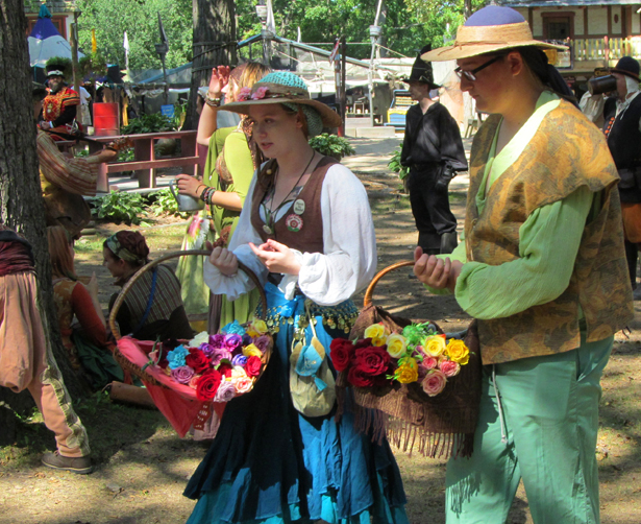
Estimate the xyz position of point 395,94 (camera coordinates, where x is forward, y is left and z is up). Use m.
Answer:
(35.05, -3.01, 6.72)

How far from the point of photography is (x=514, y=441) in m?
2.48

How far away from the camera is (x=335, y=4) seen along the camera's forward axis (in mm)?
60220

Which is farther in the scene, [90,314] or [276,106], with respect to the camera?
[90,314]

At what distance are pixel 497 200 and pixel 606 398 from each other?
348 cm

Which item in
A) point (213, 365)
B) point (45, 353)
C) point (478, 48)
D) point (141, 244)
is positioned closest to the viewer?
point (478, 48)

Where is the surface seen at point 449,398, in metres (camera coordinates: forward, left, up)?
(2.48, -0.37, -0.39)

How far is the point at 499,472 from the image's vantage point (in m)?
2.55

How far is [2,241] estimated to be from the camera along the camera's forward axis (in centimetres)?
404

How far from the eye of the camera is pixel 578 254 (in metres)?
2.37

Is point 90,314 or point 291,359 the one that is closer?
point 291,359

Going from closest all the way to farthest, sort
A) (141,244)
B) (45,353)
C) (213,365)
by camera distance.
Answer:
1. (213,365)
2. (45,353)
3. (141,244)

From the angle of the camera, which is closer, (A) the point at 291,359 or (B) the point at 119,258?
(A) the point at 291,359

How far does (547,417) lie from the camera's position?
7.86 feet

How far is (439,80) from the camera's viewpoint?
36181mm

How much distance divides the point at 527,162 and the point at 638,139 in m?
5.24

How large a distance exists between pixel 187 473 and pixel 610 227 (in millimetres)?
2746

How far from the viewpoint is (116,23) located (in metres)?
66.0

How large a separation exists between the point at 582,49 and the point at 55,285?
45577 mm

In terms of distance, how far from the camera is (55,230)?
5.54 metres

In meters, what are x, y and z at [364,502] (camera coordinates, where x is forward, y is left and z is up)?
(2.97, -0.15, -0.83)

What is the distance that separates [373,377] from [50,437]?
2672mm

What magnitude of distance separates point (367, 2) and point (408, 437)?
6214 cm
